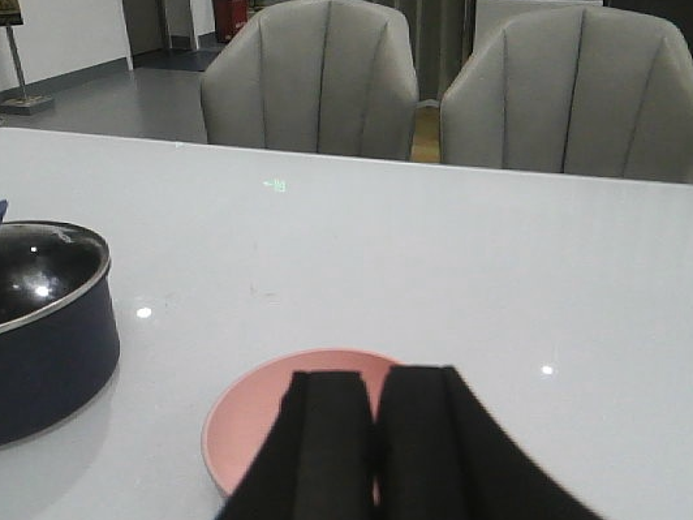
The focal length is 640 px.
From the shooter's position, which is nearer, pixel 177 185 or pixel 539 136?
pixel 177 185

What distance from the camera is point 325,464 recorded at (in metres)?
0.085

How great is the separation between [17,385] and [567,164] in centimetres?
105.9

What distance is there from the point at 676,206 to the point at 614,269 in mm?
191

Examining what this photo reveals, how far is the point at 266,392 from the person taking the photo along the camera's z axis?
40.0 cm

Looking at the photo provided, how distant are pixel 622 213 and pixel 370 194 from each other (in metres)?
0.298

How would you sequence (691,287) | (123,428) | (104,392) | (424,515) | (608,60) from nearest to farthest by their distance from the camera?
(424,515) < (123,428) < (104,392) < (691,287) < (608,60)

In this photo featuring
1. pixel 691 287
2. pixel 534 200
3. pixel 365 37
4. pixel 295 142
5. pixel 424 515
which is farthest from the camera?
pixel 295 142

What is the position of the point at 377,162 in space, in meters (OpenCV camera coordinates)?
(0.044, -0.140, 0.909)

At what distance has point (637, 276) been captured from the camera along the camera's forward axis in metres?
0.600

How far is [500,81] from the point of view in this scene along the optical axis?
1188 mm

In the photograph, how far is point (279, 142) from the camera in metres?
1.403

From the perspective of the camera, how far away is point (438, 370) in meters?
0.114

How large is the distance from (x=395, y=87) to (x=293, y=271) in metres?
0.702

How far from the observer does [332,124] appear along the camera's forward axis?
136.9 cm

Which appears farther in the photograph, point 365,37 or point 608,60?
point 365,37

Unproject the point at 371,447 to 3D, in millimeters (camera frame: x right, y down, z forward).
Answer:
(4, 28, 96)

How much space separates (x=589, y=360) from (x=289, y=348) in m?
0.235

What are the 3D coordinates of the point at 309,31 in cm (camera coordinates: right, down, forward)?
(-7.8, -48.1, 134.1)

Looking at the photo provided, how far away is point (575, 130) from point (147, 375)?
38.35 inches

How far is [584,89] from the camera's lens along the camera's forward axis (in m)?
1.174

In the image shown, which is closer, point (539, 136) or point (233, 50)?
point (539, 136)

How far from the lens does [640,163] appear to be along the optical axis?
44.45 inches
